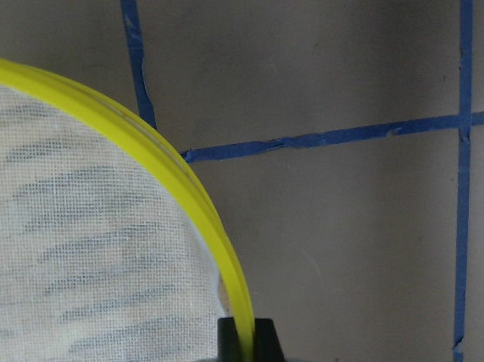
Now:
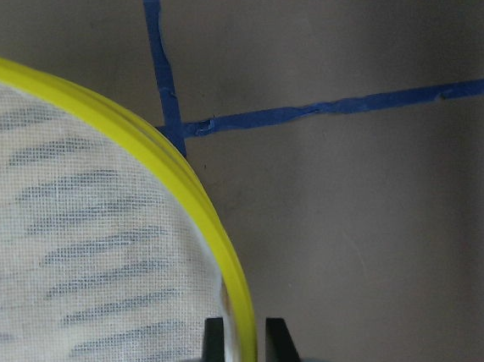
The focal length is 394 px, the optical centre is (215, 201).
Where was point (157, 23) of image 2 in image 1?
[140, 68]
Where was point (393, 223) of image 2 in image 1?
[347, 241]
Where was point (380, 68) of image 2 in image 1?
[338, 107]
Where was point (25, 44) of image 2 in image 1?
hidden
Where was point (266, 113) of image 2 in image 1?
[236, 147]
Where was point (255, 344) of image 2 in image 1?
moved
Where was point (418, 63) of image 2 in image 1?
[372, 104]
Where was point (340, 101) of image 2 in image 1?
[302, 136]
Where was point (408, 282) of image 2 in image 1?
[359, 291]
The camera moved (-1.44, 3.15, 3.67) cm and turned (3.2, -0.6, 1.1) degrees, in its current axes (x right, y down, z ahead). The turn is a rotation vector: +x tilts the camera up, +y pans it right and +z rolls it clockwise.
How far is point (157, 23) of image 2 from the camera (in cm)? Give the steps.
In image 1: (140, 68)
Lens distortion: small
Without the rotation = (140, 68) rotated by (-3.2, 0.6, -1.1) degrees = (143, 94)
Disparity in y = 94 - 23 = 71 px
Pixels from centre = 94 - 201 = -107 px
Depth = (focal length · move down - pixels from centre · move ahead) / disparity = (394 · 3.15 - (-107) · 3.67) / 71 = (1241.1 - (-392.69)) / 71 = 1633.79 / 71 = 23.0 cm
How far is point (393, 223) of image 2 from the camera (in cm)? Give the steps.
In image 1: (347, 241)
Lens distortion: small
Without the rotation = (347, 241) rotated by (-3.2, 0.6, -1.1) degrees = (354, 261)
Disparity in x = 354 - 393 = -39 px
Pixels from centre = 354 - 215 = 139 px
Depth = (focal length · move right - pixels from centre · move ahead) / disparity = (394 · (-1.44) - 139 · 3.67) / (-39) = (-567.36 - 510.13) / (-39) = -1077.49 / (-39) = 27.6 cm
